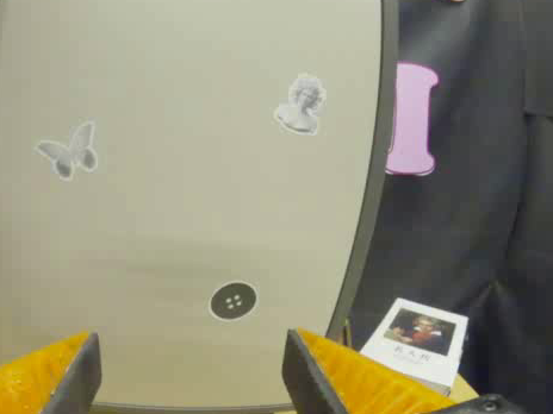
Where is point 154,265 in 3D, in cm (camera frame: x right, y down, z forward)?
(-10.1, 5.7, 30.6)

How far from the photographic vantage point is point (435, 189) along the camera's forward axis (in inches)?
42.67

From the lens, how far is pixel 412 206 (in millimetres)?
1084

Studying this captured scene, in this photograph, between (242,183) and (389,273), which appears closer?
(242,183)

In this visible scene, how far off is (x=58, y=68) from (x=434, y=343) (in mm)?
791

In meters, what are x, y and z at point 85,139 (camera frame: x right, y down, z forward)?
(-0.141, -0.057, 0.255)

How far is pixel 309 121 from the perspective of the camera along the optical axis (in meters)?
0.296

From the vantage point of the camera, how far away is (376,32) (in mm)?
284

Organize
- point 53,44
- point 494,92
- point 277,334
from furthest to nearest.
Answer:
point 494,92, point 277,334, point 53,44

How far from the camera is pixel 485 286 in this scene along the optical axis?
3.253 ft

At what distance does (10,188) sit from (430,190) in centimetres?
107.4

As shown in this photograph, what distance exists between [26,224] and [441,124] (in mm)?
1099

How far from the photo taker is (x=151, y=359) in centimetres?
34.5

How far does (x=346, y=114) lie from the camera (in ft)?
0.991

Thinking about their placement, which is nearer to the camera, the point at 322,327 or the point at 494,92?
the point at 322,327

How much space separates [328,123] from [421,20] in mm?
978

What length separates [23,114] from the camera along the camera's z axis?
0.767 ft

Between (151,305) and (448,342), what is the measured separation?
638 mm

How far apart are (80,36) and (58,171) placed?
12.1cm

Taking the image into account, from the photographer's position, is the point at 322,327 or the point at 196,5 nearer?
the point at 196,5

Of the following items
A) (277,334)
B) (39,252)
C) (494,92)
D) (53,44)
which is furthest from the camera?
(494,92)

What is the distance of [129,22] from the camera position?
0.234 meters

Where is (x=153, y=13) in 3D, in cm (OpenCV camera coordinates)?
(-8.3, -16.2, 23.6)
